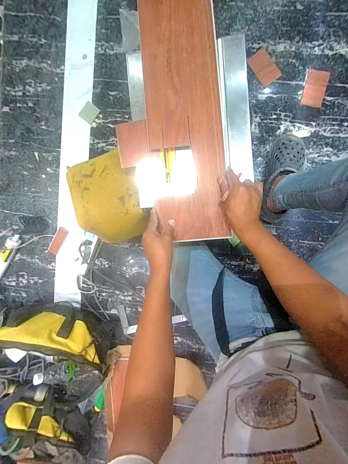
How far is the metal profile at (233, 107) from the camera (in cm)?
52.3
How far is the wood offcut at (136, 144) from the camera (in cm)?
55.2
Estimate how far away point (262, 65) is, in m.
0.759
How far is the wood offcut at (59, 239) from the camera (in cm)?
87.8
